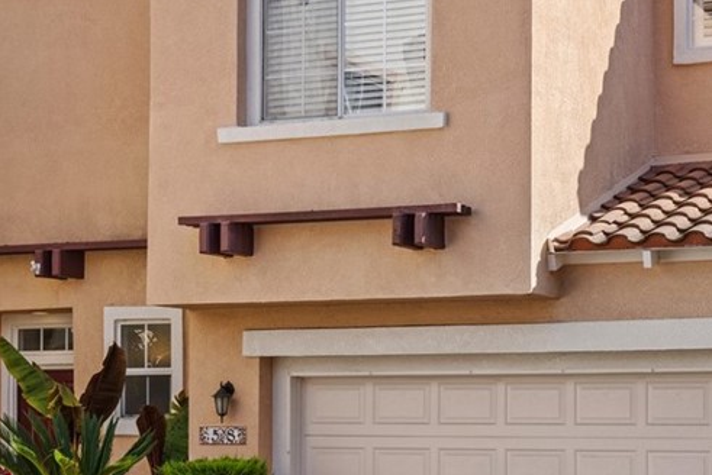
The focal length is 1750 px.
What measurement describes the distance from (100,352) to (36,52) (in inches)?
130

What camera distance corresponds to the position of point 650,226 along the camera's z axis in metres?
14.7

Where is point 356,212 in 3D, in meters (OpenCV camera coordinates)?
(0.00, -0.22, 14.90)

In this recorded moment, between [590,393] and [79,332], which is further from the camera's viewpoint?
[79,332]

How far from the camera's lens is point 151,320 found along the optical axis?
1783 centimetres

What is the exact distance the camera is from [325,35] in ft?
51.2

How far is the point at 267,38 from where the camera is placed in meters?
15.9

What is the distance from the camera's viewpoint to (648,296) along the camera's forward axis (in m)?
14.7

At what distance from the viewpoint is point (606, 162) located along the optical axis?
16.1 meters

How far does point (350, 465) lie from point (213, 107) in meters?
3.52

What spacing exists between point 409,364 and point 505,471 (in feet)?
4.28

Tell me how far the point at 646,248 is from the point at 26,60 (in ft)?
25.0

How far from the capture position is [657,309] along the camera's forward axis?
14.6 meters

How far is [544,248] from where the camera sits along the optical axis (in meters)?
14.6

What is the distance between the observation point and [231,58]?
620 inches

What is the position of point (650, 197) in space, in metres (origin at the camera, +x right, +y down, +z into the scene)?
(2.66, -0.36, 15.70)

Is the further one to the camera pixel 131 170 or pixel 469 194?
pixel 131 170

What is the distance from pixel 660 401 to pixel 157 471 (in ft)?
16.4

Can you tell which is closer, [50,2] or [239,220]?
[239,220]

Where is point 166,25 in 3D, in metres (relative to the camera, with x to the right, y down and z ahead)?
(-1.73, -1.94, 16.11)

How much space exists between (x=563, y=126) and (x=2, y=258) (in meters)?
6.55
